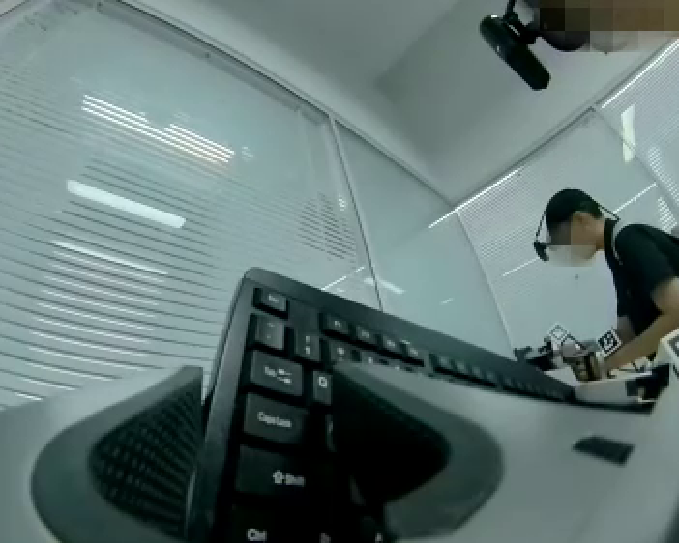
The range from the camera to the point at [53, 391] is 25 centimetres.
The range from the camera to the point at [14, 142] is 27 centimetres.
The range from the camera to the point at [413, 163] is 175 centimetres.
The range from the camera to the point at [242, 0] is 124 centimetres.
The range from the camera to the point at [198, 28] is 78 centimetres.
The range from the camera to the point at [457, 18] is 187 centimetres.
